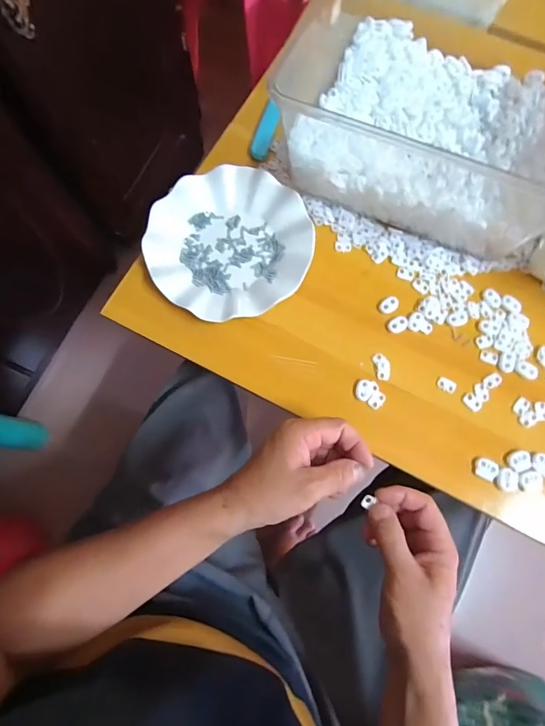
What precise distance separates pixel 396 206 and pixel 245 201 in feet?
0.564

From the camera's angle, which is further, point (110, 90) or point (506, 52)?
point (110, 90)

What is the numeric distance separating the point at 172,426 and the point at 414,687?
1.182 ft

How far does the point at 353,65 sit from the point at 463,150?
0.167 metres

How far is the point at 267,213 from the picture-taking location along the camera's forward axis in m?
0.470

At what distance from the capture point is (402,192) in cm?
41.5

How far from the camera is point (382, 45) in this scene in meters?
0.493

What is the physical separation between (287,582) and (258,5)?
105.4cm

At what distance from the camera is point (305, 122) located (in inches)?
16.53

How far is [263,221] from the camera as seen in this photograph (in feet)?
1.543

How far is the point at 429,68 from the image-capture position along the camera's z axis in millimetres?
504

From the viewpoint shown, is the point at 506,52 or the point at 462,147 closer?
the point at 462,147

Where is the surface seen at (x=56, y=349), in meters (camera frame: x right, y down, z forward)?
(-0.496, -0.032, 0.927)

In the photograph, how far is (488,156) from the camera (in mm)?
469

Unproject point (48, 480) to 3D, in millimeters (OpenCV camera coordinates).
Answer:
(-517, 271, 929)

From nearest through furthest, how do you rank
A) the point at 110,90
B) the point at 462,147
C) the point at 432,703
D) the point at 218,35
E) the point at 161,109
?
the point at 432,703
the point at 462,147
the point at 110,90
the point at 161,109
the point at 218,35

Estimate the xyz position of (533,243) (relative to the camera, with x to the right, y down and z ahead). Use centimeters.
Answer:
(29.7, -13.7, 45.9)

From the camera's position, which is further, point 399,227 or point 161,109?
point 161,109

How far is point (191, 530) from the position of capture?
0.327 meters

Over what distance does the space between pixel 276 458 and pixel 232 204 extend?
1.006 feet

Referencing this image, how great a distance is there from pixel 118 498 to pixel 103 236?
2.019 feet

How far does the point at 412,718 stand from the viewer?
309 millimetres

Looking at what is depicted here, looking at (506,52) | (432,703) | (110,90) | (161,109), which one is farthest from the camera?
(161,109)
